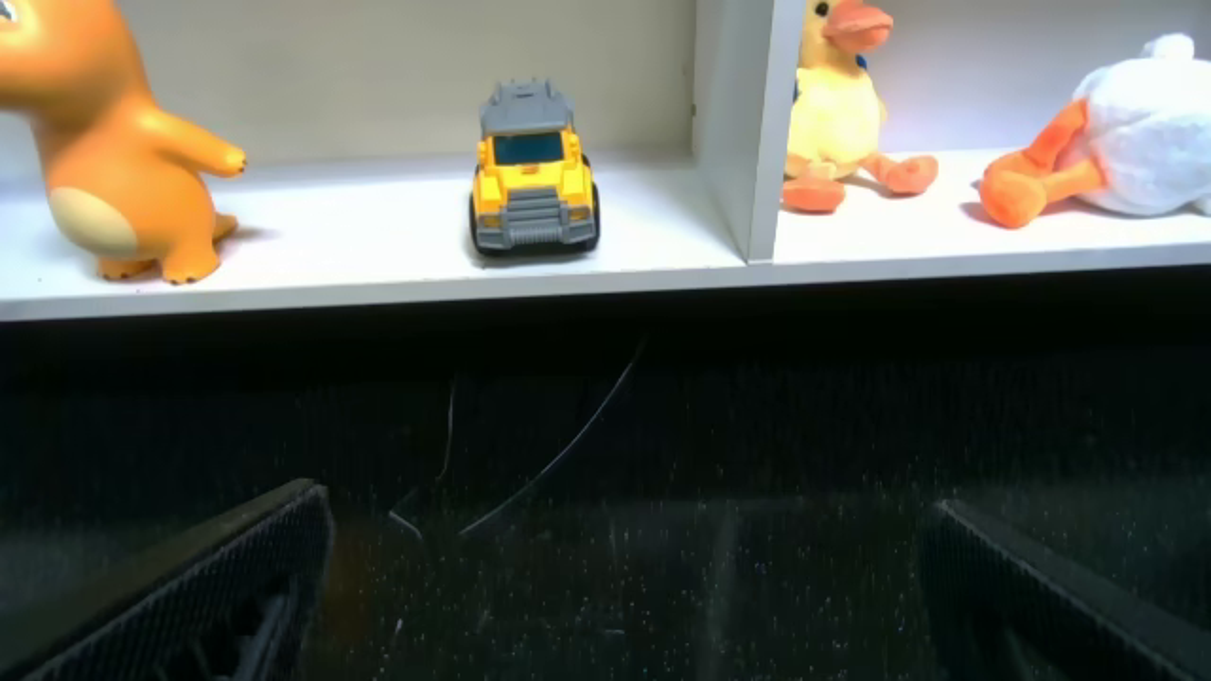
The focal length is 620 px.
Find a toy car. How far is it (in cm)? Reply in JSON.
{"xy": [536, 207], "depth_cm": 27.4}
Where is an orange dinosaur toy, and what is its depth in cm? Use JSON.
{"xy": [127, 154], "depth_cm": 26.4}
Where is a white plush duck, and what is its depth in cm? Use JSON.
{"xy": [1121, 154], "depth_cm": 29.8}
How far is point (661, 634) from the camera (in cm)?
23.8
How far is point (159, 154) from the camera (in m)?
0.271
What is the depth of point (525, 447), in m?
0.330
